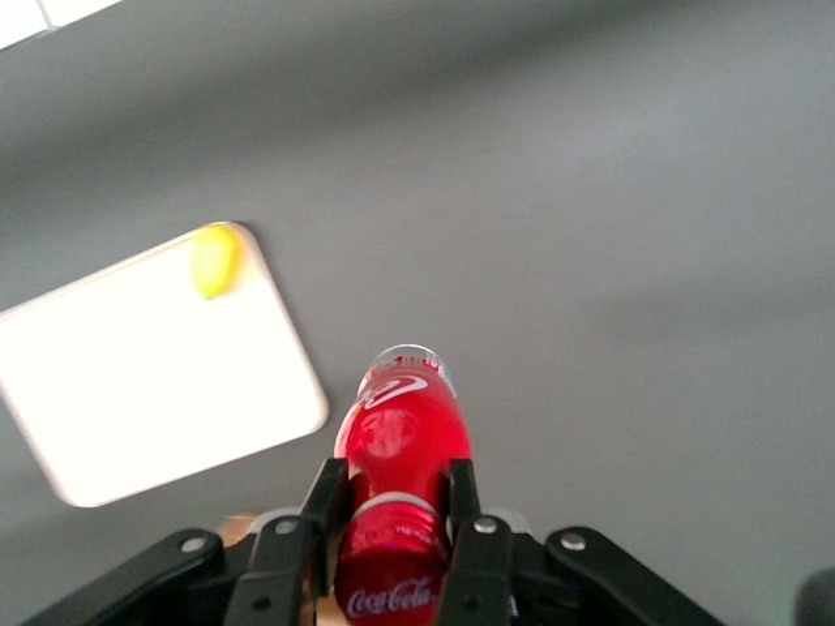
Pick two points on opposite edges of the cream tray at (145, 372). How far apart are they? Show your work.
Real span ≈ 26.8 cm
Edge pixels: (108, 268), (196, 473)
Span in pixels = sqrt((196 - 108)^2 + (473 - 268)^2) = 223 px
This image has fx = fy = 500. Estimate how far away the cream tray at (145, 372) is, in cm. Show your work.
Depth = focal length * real span / span in pixels = 500 * 26.8 / 223 = 60.1 cm
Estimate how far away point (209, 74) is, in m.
0.523
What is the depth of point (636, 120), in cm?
50.6
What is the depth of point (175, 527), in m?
0.642
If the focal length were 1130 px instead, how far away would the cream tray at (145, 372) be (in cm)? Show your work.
Depth = focal length * real span / span in pixels = 1130 * 26.8 / 223 = 135.8 cm
